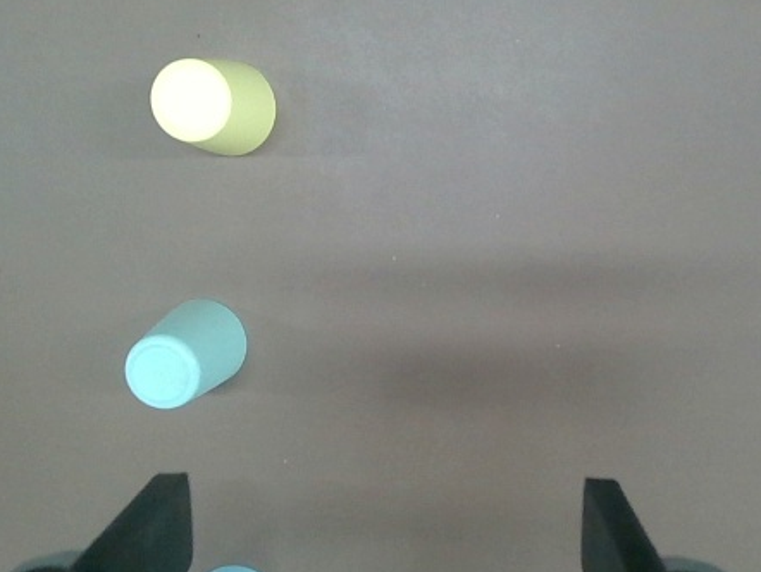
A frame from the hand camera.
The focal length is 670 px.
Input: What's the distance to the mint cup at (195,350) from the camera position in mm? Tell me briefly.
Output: Approximately 489 mm.
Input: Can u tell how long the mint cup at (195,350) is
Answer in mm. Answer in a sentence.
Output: I'd guess 99 mm.
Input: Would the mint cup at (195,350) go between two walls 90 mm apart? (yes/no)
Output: Yes
